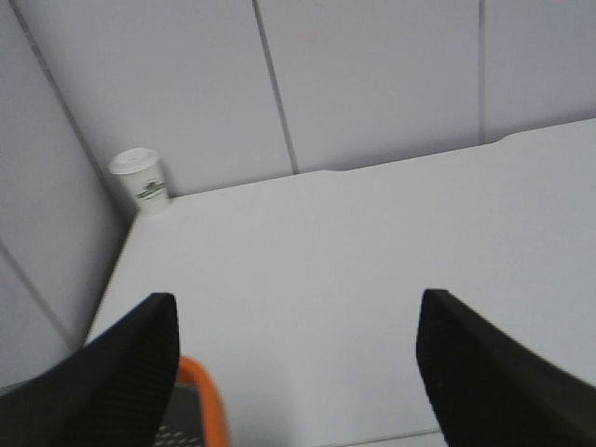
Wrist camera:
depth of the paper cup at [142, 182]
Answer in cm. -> In this image, the depth of the paper cup at [142, 182] is roughly 91.2 centimeters.
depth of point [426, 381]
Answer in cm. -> In this image, the depth of point [426, 381] is roughly 11.6 centimeters.
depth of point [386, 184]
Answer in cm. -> In this image, the depth of point [386, 184] is roughly 88.5 centimeters.
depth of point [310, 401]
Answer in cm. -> In this image, the depth of point [310, 401] is roughly 52.1 centimeters.
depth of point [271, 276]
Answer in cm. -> In this image, the depth of point [271, 276] is roughly 71.9 centimeters.
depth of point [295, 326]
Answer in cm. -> In this image, the depth of point [295, 326] is roughly 61.9 centimeters.
